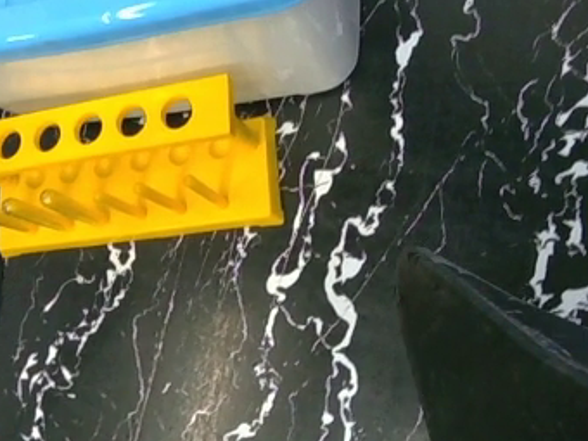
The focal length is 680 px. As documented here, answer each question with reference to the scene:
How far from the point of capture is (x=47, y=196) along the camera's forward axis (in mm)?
466

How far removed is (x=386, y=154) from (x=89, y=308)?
246mm

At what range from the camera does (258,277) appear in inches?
18.67

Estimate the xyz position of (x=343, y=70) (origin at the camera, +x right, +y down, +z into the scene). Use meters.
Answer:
(0.033, -0.103, 0.467)

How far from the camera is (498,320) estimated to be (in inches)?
4.17

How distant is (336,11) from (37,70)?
0.627 feet

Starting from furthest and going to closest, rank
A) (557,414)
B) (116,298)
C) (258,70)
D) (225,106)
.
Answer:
(116,298) → (258,70) → (225,106) → (557,414)

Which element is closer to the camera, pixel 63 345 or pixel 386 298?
pixel 386 298

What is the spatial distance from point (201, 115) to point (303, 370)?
18.0 cm

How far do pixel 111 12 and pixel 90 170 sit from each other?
19.6 cm

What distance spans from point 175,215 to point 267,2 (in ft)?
0.684

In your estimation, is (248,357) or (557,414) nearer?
(557,414)

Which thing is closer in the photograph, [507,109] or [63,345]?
[507,109]

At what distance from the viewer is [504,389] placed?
10.3 centimetres

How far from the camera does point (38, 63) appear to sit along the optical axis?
401 mm

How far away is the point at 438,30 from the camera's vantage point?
1.564 feet

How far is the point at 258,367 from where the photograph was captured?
0.462m

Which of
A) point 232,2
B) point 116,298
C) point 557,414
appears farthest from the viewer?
point 116,298

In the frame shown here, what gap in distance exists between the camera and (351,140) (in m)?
0.477

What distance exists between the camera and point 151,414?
1.556 feet

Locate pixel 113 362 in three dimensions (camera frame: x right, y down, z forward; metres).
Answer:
(-0.132, 0.104, 0.489)

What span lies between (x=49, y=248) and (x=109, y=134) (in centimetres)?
14.3

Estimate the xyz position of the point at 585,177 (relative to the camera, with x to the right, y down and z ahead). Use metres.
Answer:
(0.176, -0.027, 0.434)
